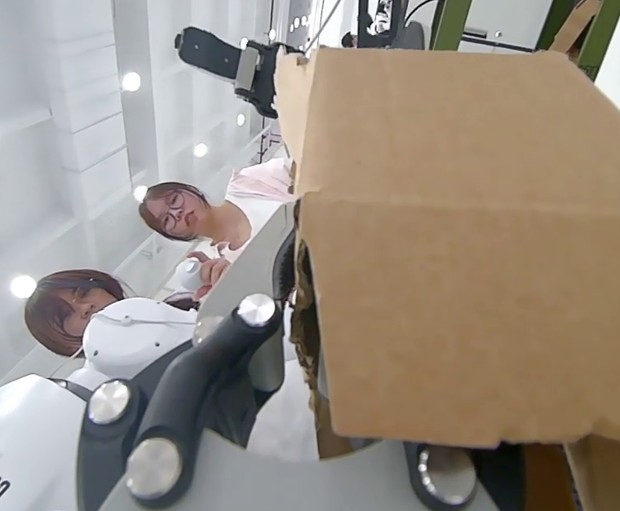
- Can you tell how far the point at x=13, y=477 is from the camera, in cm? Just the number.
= 32.1
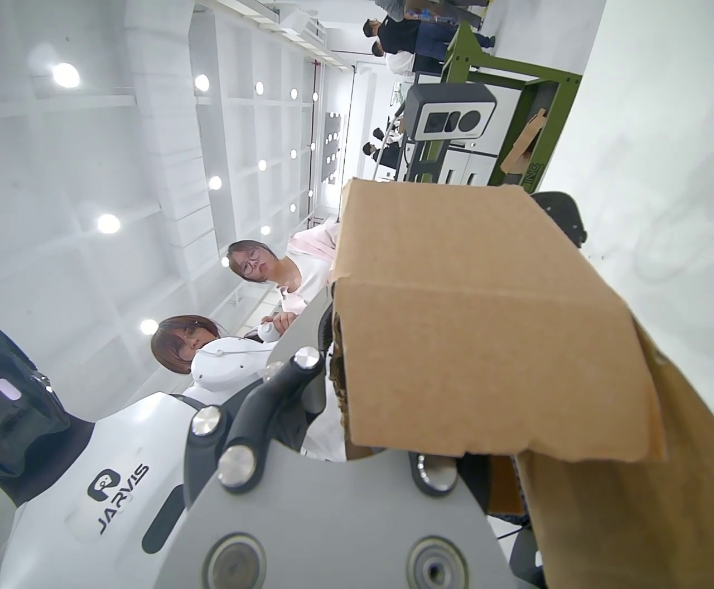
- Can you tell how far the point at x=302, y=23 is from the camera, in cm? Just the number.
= 457.9
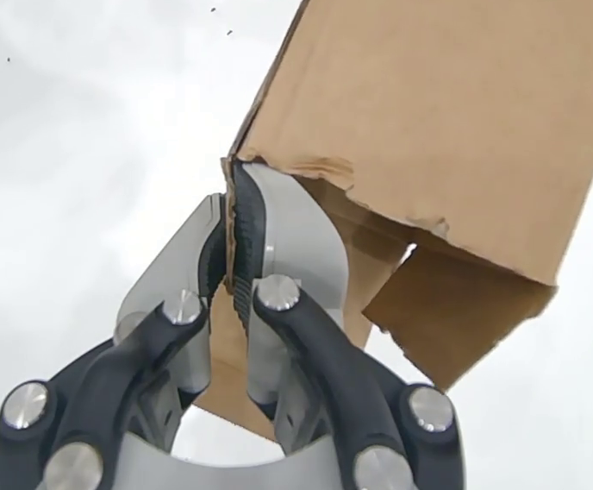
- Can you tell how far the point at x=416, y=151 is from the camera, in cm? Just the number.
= 10.0
